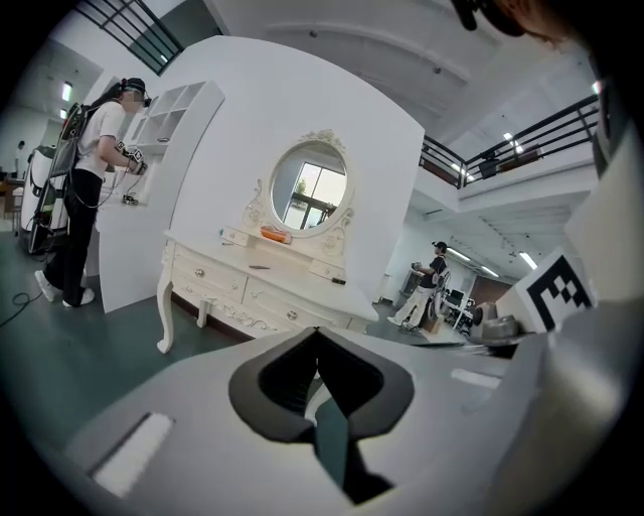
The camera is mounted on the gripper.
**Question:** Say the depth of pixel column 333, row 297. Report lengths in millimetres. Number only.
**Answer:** 547

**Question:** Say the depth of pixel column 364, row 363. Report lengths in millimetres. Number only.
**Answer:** 62

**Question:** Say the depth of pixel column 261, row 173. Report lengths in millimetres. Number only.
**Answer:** 863

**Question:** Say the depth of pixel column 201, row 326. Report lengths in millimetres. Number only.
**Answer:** 966

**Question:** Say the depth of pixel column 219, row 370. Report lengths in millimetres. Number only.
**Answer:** 50

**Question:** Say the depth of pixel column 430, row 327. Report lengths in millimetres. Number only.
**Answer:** 3071

